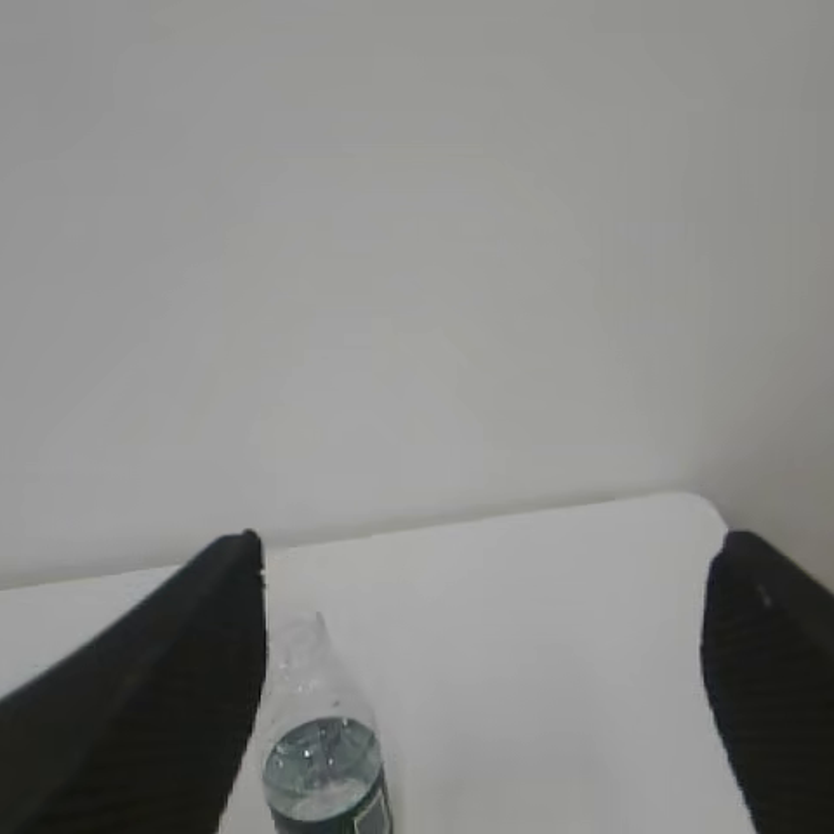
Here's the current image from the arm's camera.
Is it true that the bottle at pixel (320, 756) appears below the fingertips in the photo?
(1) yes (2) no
(1)

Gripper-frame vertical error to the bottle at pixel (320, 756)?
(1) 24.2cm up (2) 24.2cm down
(2)

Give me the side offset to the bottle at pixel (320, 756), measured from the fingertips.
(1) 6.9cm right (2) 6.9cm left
(2)

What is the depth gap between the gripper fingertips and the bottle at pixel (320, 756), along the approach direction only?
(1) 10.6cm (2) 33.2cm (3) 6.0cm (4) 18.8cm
(4)

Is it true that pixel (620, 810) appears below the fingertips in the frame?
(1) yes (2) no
(1)

